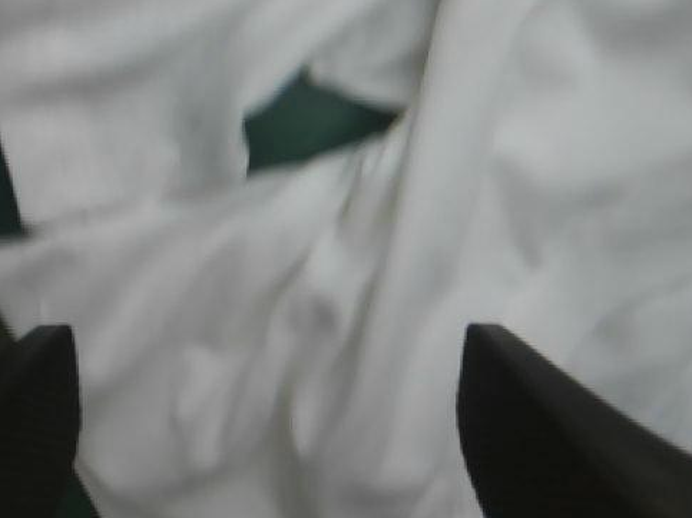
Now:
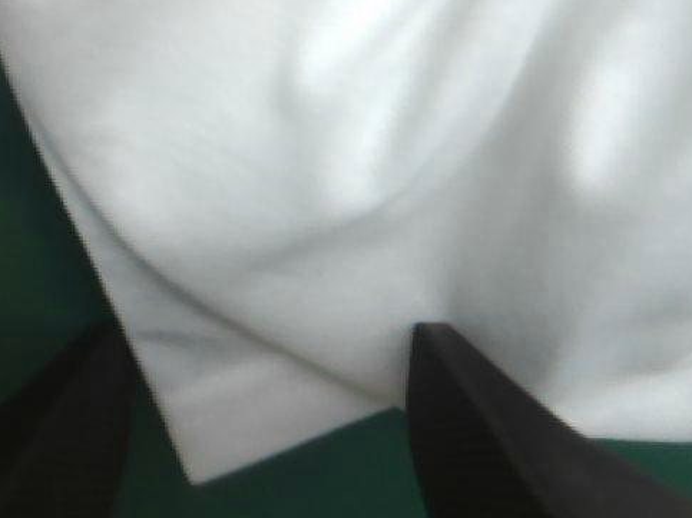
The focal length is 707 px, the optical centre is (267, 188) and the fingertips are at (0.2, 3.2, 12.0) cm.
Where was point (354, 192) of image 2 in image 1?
[207, 458]
